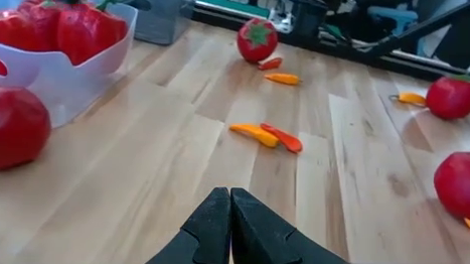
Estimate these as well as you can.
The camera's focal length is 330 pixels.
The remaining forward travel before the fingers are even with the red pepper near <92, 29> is 27 cm.
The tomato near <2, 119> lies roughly 20 cm from the fingertips.
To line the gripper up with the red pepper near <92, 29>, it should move 13 cm to the left and 6 cm up.
